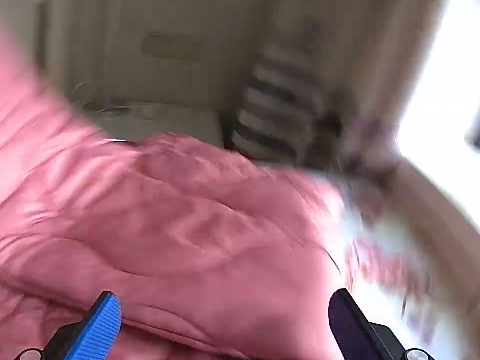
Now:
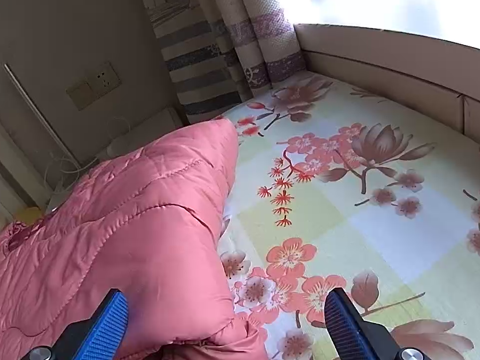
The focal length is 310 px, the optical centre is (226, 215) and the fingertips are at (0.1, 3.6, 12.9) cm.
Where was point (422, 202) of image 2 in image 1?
[434, 338]
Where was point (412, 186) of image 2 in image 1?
[431, 323]
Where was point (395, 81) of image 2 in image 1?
[446, 241]
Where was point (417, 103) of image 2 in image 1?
[451, 264]
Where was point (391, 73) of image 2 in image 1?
[450, 235]
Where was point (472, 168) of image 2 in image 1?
[467, 332]
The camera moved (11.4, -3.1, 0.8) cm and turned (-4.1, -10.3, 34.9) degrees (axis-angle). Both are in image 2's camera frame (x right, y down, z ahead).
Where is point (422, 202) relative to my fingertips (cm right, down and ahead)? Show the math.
Match in image 1: (434, 338)
Lens distortion: too large to triangulate
Depth by eye ≈ 16.2 cm
Right of the camera ≈ 12.0 cm
Down from the camera ≈ -0.8 cm
From the fingertips = (right, down, depth) - fingertips = (12.0, -0.8, 16.2) - (0.1, 3.6, 12.9) = (11.9, -4.4, 3.3) cm
Between the fingers? no
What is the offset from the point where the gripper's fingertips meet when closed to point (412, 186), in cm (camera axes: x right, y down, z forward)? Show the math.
Match in image 1: (431, 323)
Lens distortion: too large to triangulate
Depth by eye ≈ 17.3 cm
Right of the camera ≈ 12.0 cm
Down from the camera ≈ -1.8 cm
From the fingertips = (right, down, depth) - fingertips = (12.0, -1.8, 17.3) - (0.1, 3.6, 12.9) = (11.9, -5.4, 4.4) cm
Between the fingers? no
